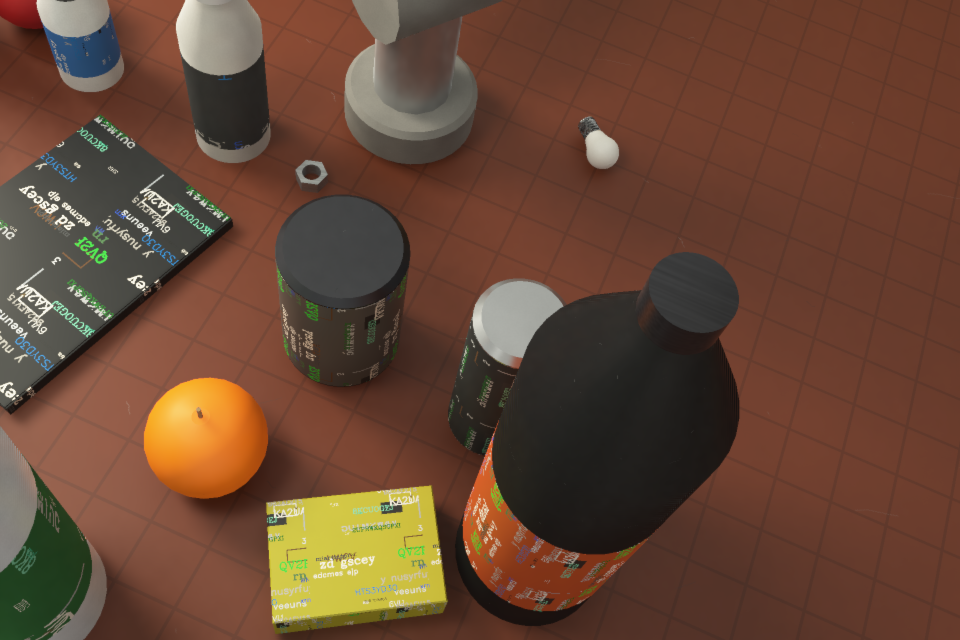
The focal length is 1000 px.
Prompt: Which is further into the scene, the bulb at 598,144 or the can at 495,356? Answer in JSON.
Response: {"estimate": "bulb"}

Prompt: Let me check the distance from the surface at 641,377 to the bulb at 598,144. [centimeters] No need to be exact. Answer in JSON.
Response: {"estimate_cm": 41}

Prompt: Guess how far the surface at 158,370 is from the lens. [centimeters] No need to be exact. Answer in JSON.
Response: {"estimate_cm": 62}

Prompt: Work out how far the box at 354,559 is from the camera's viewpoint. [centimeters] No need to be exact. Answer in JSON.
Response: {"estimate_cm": 55}

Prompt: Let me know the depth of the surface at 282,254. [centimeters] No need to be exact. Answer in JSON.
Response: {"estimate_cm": 54}

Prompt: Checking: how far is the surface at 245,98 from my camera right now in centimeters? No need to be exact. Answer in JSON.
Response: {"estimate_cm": 65}

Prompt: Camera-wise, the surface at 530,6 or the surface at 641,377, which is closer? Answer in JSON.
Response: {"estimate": "surface at 641,377"}

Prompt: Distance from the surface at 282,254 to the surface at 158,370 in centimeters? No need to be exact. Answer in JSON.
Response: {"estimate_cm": 14}

